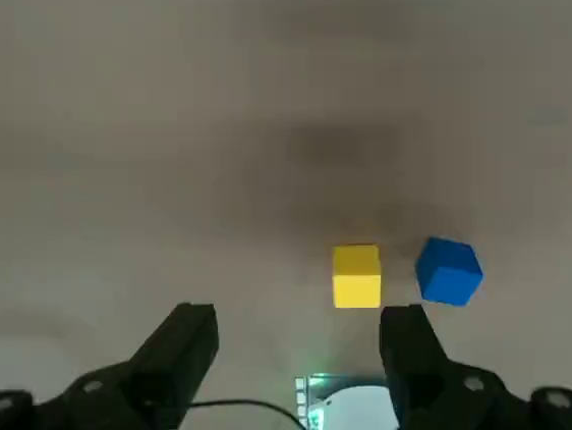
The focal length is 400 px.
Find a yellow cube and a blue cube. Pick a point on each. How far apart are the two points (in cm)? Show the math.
Yellow cube: pixel (356, 262), depth: about 41.0 cm
Blue cube: pixel (449, 272), depth: about 39.0 cm
Difference in the image plane: about 9.1 cm
Depth difference = 41.0 - 39.0 = 2.0 cm
Distance = sqrt(difference in the image plane^2 + depth difference^2) = sqrt(9.1^2 + 2.0^2) = 9.3 cm
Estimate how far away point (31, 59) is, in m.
0.335
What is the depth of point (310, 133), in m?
0.365
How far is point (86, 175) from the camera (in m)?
0.397
